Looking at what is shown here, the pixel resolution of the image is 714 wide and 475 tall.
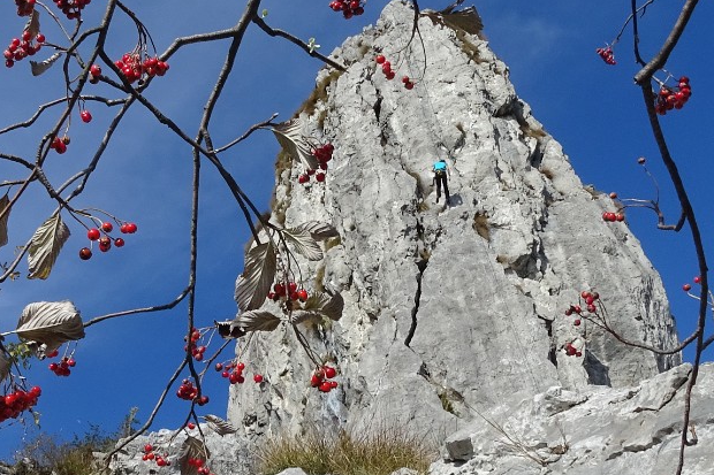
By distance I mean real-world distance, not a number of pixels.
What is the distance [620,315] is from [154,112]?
438 inches

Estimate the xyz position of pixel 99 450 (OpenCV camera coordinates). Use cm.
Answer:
(-302, 250, 974)

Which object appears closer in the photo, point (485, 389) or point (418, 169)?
point (485, 389)

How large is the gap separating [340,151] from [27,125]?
519 inches

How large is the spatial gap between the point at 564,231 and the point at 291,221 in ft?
14.0

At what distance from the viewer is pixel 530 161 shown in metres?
14.5

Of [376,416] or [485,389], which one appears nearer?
[376,416]

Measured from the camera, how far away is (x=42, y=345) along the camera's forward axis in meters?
1.65

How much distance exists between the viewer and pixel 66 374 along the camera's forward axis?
215cm

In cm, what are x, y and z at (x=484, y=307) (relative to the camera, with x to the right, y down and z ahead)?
(165, 94, 1212)

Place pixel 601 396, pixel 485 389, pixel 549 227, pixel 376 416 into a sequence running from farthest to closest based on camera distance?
pixel 549 227 > pixel 485 389 > pixel 376 416 > pixel 601 396

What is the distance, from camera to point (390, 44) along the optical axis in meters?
15.3

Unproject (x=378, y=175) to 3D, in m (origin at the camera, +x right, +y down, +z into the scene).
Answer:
(0.29, -1.02, 14.24)

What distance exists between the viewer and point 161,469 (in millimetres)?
8508

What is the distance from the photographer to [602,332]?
38.7 feet

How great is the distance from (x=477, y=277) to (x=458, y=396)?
2.05m

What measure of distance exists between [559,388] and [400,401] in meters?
4.03

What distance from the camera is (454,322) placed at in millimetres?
11975

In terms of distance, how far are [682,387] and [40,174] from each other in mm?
3355

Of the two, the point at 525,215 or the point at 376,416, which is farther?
the point at 525,215

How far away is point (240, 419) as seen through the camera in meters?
13.0

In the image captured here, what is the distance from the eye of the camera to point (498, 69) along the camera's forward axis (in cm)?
1573

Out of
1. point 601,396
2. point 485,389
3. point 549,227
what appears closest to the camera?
point 601,396
